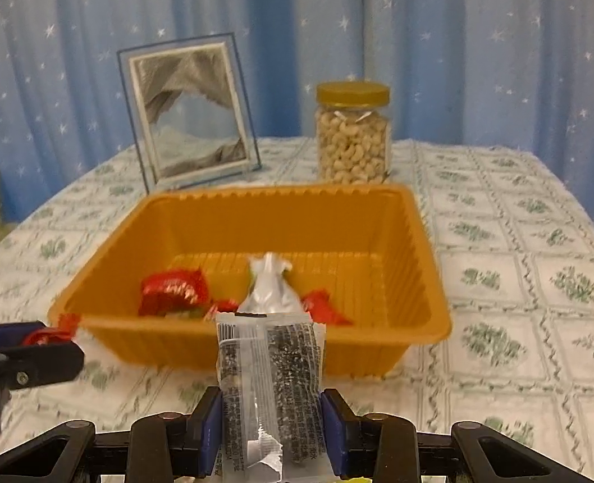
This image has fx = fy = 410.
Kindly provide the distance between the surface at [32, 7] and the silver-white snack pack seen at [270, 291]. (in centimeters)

~96.2 cm

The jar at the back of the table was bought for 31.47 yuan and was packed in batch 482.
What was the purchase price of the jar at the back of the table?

31.47 yuan

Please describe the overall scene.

A table covered with a white cloth bearing a green plant pattern holds an orange tray containing several red and white wrapped items. Behind the tray stand a framed panel and a clear jar with a yellow lid, against a blue curtain decorated with stars. In the foreground, a dark gripper grasps a clear packet with dark contents.

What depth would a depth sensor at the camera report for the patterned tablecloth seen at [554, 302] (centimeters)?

~32.7 cm

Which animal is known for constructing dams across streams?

The beaver is known for constructing dams across streams.

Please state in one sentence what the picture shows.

A gripper holds a clear packet with dark contents in front of an orange plastic tray of wrapped items on a table covered with a patterned cloth.

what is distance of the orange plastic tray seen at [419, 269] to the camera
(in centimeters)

~28.4 cm

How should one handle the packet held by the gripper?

It should be held gently but securely, so that its contents are not crushed.

